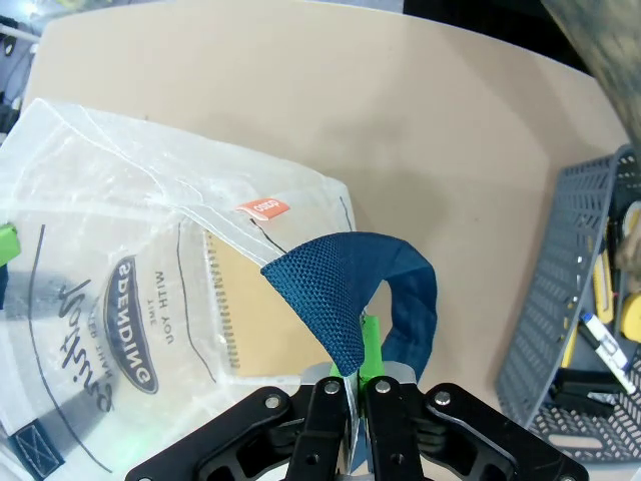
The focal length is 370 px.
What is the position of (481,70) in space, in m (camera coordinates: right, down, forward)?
(0.185, -0.202, 0.344)

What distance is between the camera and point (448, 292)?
14.93 inches

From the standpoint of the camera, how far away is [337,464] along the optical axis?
7.4 centimetres

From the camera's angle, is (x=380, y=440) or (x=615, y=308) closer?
(x=380, y=440)

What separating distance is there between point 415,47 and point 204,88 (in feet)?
0.89

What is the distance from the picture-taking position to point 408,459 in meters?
0.07

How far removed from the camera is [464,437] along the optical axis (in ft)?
0.27

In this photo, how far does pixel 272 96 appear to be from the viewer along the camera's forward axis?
41.1cm

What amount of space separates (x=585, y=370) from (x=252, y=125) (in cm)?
50.1

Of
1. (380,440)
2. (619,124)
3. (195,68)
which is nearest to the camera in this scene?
(380,440)

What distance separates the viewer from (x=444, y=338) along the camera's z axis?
0.38 metres

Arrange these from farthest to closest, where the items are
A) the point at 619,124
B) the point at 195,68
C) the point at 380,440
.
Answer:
the point at 195,68, the point at 619,124, the point at 380,440

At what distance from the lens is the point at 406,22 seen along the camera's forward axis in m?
0.36

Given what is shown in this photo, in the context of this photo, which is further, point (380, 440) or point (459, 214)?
point (459, 214)

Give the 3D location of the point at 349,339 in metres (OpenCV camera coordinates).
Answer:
(0.011, 0.028, 0.116)

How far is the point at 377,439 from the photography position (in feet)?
0.26

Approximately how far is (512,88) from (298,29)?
0.26 metres

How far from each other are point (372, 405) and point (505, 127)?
0.36 m

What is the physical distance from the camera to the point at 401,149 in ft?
1.24

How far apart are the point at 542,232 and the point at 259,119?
0.35 metres

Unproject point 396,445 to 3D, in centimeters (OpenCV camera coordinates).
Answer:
(1.9, 4.5, 7.6)

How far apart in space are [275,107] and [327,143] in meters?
0.08

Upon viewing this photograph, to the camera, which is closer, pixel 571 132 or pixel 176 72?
pixel 571 132
